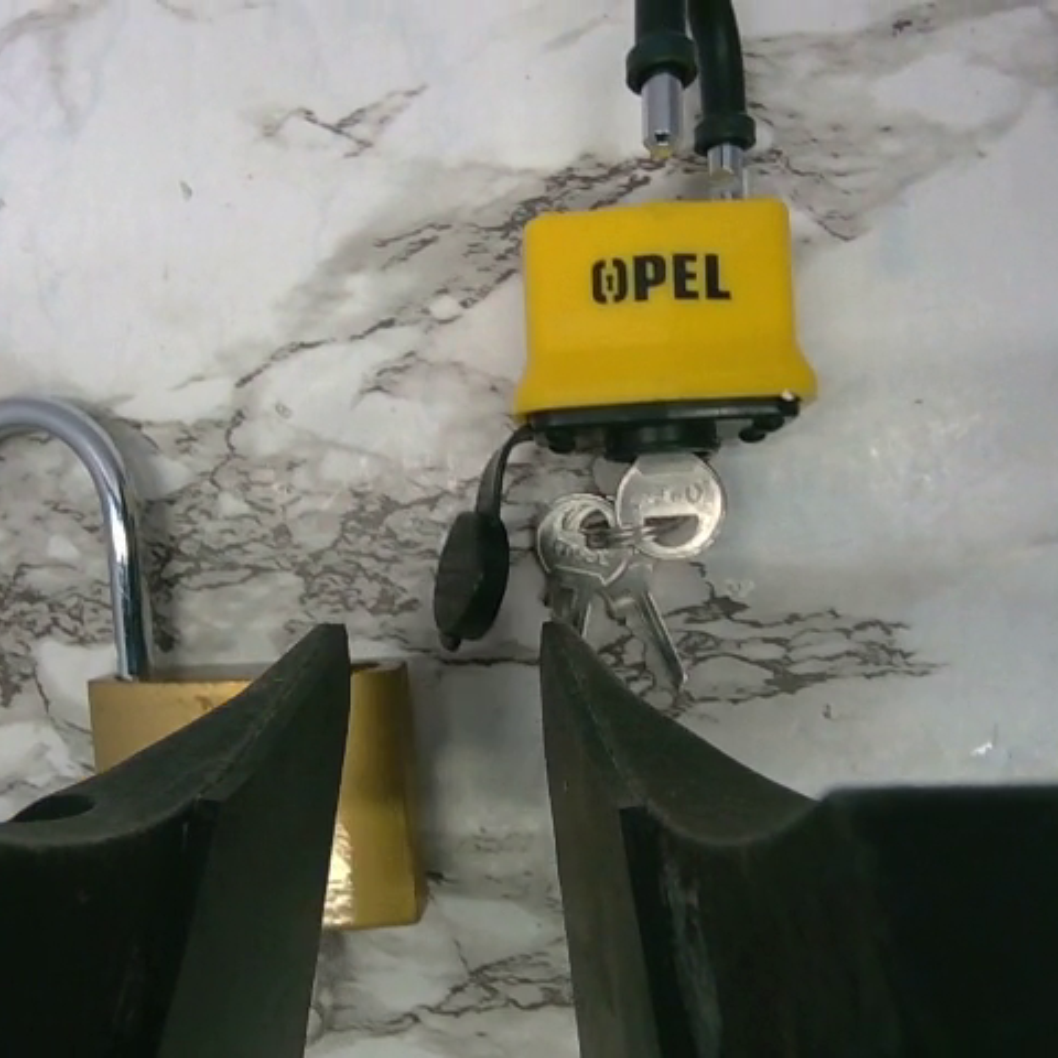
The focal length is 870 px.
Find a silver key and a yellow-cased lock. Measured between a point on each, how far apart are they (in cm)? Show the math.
Silver key: at (666, 486), depth ≈ 15.4 cm
Yellow-cased lock: at (662, 298), depth ≈ 13.9 cm
Difference across the image ≈ 3.0 cm
Depth difference = 15.4 - 13.9 = 1.5 cm
Distance = √(difference across the image² + depth difference²) = √(3.0² + 1.5²) = 3.4 cm
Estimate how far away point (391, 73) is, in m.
0.171
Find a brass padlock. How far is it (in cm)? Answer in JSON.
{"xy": [144, 704], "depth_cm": 17.1}
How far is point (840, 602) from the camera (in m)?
0.163
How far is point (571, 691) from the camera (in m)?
0.110
